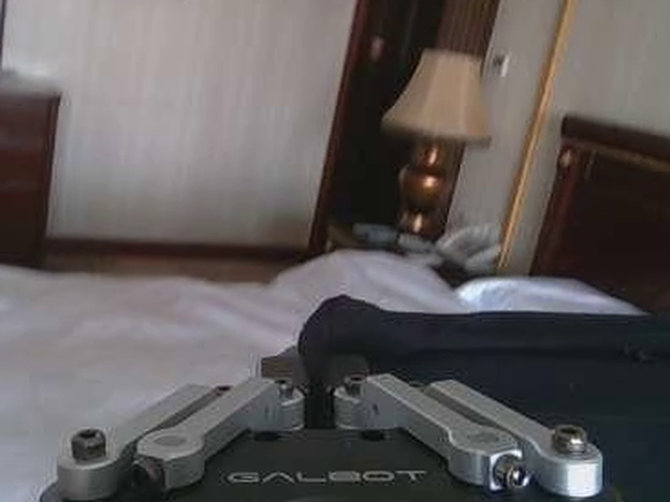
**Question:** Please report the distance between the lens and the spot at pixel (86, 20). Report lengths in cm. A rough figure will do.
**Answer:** 331 cm

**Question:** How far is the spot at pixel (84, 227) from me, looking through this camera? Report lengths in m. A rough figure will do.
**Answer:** 3.65 m

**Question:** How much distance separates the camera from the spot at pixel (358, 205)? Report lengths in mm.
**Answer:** 4098 mm

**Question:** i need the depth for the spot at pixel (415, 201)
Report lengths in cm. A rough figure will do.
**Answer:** 290 cm

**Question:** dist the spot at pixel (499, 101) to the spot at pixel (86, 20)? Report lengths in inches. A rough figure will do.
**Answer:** 77 in

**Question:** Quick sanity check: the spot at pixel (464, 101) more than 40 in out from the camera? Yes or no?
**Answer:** yes

